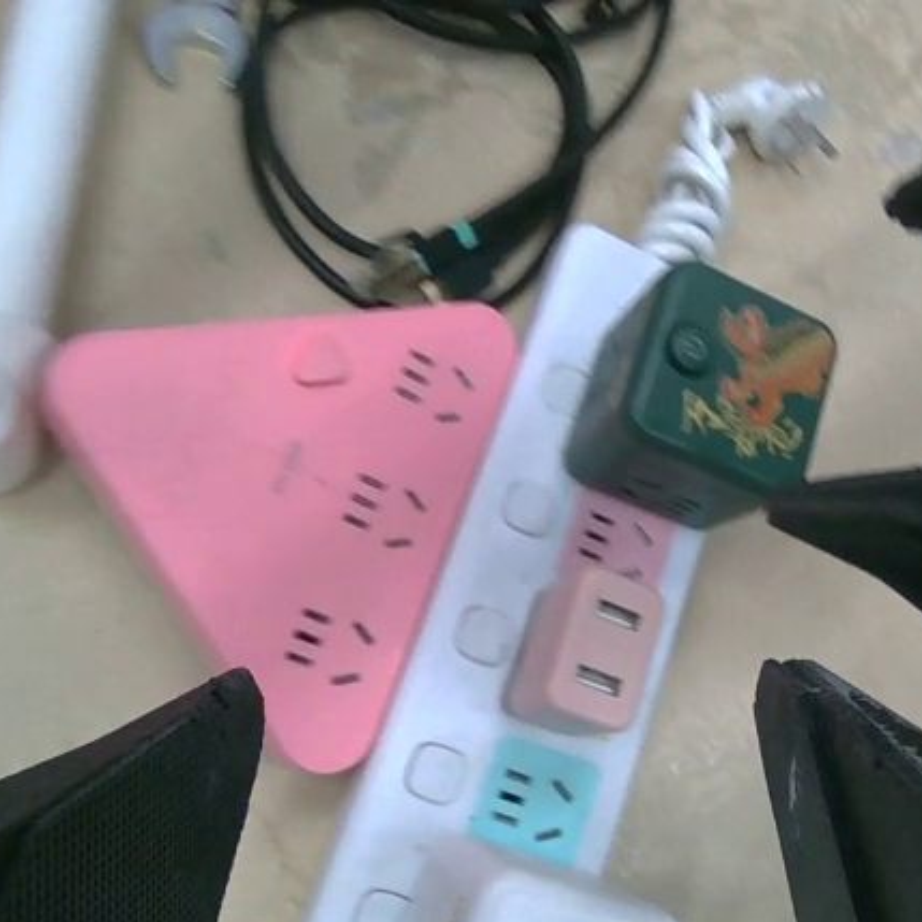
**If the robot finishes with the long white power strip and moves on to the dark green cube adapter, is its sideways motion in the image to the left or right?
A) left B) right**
B)

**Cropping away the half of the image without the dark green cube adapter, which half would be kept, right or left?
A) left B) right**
B)

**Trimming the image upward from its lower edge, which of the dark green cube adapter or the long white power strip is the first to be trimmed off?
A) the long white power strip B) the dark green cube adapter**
A)

